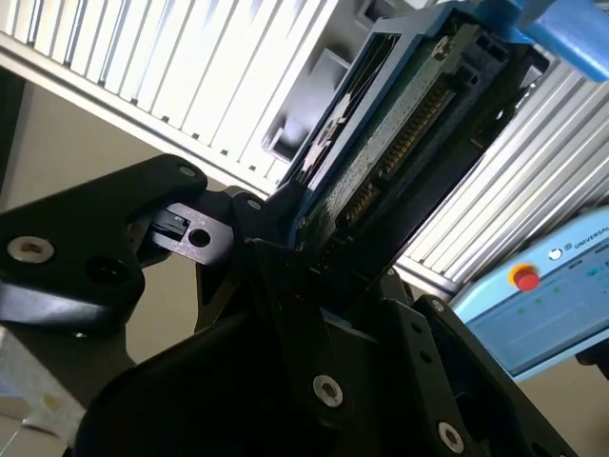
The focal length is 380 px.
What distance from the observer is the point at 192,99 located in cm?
44.6

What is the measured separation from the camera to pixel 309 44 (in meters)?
0.415

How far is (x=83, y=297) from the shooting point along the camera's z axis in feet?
0.199

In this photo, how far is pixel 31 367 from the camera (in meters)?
0.057

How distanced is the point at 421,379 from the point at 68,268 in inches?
2.73

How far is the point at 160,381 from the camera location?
5.9 cm

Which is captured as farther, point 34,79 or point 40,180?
point 40,180

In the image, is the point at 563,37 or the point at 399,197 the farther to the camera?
the point at 399,197

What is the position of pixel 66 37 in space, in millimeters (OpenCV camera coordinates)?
(-268, -217, 417)

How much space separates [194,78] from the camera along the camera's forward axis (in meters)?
0.435

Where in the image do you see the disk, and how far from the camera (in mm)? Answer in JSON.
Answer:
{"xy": [401, 125], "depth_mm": 94}

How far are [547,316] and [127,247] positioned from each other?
63.5cm

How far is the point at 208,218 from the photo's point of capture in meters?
0.100

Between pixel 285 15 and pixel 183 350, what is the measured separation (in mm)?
421

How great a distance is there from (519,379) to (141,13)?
74.5 centimetres

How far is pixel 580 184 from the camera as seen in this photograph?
48.8 centimetres

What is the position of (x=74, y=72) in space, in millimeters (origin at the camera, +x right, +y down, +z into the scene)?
(-269, -186, 435)

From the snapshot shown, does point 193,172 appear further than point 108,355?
Yes
